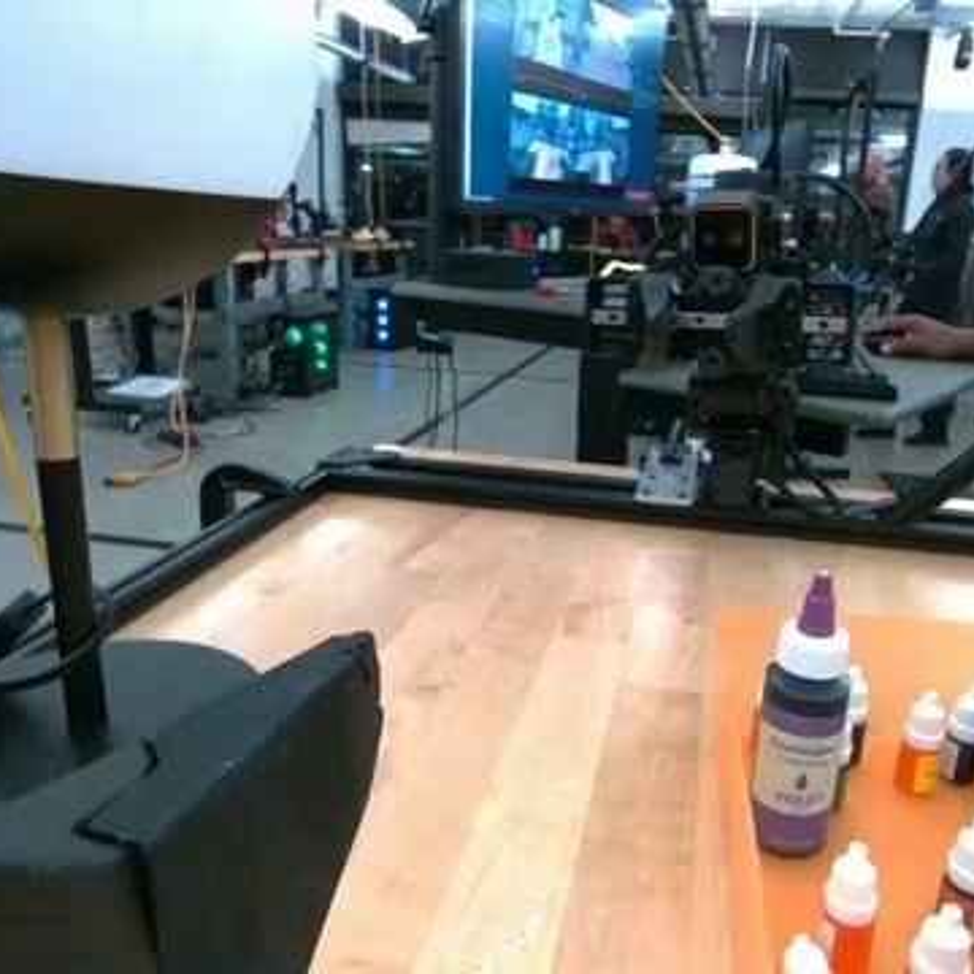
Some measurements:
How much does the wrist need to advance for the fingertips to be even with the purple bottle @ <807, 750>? 19.9 cm
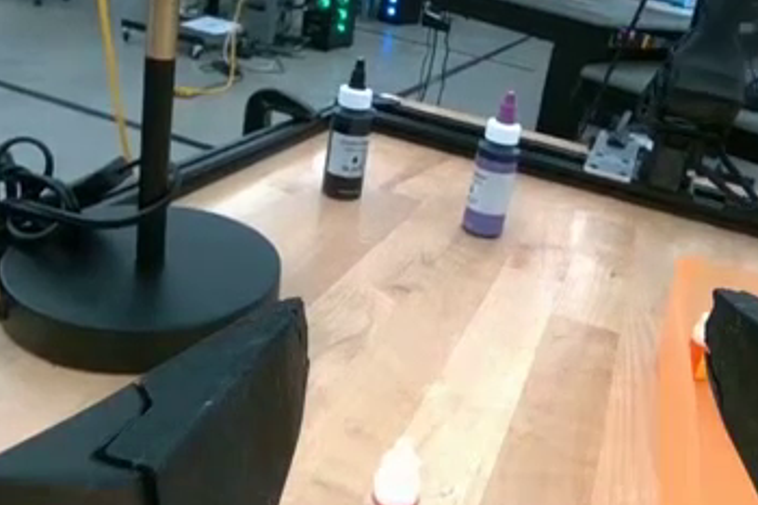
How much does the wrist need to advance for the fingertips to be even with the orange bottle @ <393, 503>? 11.7 cm
